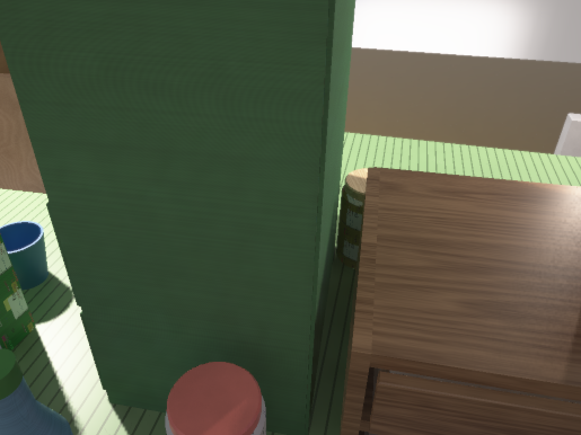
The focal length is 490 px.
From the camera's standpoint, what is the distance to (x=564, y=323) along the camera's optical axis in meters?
0.418

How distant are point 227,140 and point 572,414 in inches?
12.64

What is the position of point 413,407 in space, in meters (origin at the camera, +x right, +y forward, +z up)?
(0.097, 0.396, -0.150)

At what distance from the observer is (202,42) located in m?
0.305

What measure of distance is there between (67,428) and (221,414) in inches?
4.71

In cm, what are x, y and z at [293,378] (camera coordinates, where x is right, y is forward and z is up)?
(0.3, 47.8, -15.5)

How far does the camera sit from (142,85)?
32.8cm

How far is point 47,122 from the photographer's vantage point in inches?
14.09

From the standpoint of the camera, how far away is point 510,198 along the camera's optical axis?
57.7 cm

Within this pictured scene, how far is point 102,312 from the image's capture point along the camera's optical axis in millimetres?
472

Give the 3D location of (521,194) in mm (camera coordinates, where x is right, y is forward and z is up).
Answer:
(273, 586, 28)

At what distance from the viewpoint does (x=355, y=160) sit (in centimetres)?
104.8

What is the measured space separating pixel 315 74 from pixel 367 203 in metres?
0.277

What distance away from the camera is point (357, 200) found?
68.8 centimetres

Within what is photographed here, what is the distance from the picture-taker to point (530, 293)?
0.447 m
